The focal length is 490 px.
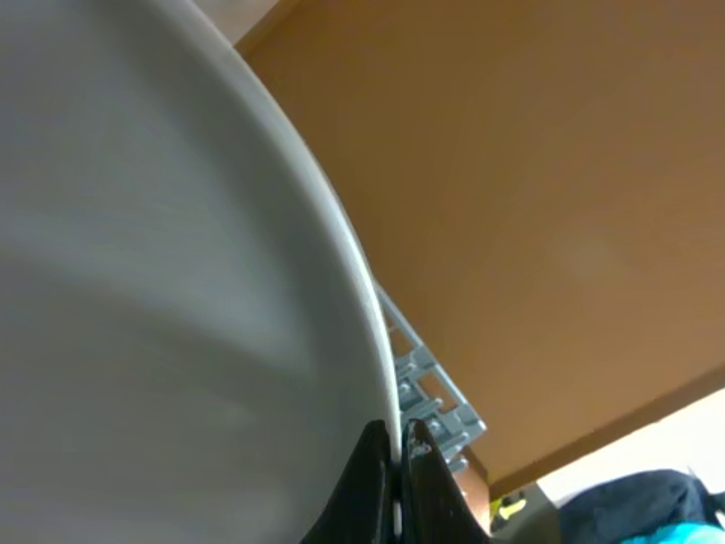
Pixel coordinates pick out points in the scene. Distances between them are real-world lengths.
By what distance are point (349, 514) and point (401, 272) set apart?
667 mm

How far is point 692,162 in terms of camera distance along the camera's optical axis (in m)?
0.605

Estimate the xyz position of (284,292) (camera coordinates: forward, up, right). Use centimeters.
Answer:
(10.8, -0.4, -1.7)

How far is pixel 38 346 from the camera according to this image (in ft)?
0.441

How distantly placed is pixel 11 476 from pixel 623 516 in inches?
107.02

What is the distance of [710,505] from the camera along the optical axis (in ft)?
6.887

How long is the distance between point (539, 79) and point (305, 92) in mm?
318

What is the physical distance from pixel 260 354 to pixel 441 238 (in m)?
0.602

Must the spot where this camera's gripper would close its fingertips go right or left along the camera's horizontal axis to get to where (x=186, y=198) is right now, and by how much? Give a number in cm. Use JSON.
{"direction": "left", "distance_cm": 4.3}

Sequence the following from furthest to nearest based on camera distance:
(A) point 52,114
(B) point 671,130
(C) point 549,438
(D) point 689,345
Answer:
(C) point 549,438 > (D) point 689,345 > (B) point 671,130 > (A) point 52,114

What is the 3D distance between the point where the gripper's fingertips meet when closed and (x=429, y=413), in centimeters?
50.3

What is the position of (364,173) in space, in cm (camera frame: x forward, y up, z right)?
(69.9, 14.0, 0.4)

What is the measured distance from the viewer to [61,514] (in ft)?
0.476

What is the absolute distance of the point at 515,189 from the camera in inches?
26.01

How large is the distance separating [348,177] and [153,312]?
601 mm

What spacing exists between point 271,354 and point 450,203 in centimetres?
59.8

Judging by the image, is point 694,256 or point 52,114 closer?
point 52,114

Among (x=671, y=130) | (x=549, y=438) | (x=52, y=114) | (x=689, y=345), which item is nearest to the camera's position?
(x=52, y=114)

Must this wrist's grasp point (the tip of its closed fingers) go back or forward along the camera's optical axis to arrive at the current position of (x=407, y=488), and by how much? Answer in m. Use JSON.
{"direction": "back", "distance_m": 0.027}

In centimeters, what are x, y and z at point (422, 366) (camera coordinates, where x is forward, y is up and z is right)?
(60.4, -11.7, 7.5)

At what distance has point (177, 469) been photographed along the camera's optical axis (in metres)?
0.137

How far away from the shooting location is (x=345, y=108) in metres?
0.685

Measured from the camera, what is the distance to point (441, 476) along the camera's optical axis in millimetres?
69

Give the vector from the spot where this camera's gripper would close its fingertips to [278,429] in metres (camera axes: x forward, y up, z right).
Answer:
(0.029, -0.006, -0.027)

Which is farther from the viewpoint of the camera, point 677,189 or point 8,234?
point 677,189

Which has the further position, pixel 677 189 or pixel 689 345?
pixel 689 345

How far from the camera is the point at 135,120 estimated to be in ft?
0.330
